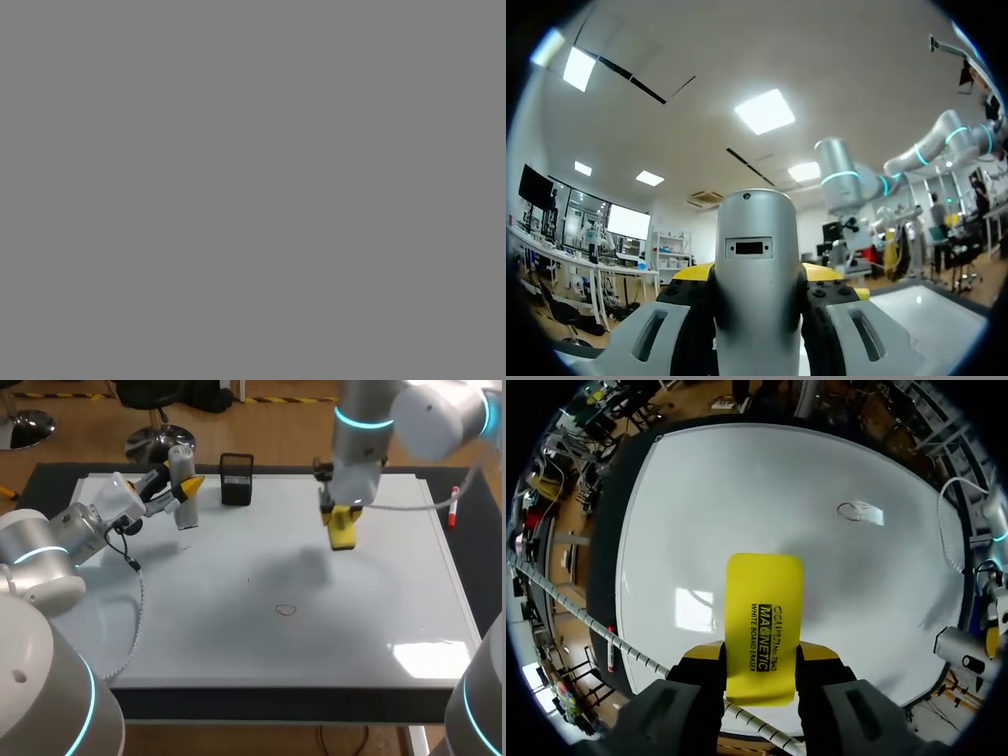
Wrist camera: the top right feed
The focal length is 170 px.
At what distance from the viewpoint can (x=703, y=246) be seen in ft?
16.84

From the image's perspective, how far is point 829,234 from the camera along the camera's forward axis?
33.5cm

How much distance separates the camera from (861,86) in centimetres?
146.3

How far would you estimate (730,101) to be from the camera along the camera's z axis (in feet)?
5.77

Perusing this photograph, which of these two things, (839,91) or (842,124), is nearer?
(839,91)

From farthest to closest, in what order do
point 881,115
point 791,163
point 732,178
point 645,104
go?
point 732,178, point 791,163, point 881,115, point 645,104

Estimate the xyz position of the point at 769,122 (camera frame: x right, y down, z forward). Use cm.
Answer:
(10.9, -94.7, 206.1)

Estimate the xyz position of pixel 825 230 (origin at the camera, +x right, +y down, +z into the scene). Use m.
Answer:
(0.143, 0.081, 0.342)

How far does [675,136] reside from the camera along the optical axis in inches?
85.88

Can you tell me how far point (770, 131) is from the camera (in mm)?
2313

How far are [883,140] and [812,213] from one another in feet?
10.80

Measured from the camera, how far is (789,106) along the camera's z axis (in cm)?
188.3

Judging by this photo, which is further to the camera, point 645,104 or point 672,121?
point 672,121

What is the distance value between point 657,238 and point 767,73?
4.70 m

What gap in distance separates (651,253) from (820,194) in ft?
16.83

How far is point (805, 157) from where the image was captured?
9.775 feet

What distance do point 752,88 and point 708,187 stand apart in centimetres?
275.9

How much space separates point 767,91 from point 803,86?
1.381 ft

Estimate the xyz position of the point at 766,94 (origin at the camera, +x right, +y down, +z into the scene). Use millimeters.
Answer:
(66, -1126, 1636)

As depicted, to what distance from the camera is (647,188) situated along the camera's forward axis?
3594 mm

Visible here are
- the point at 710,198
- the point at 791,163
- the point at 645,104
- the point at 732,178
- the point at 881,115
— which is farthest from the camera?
the point at 710,198

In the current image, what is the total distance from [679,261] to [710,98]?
4360 mm
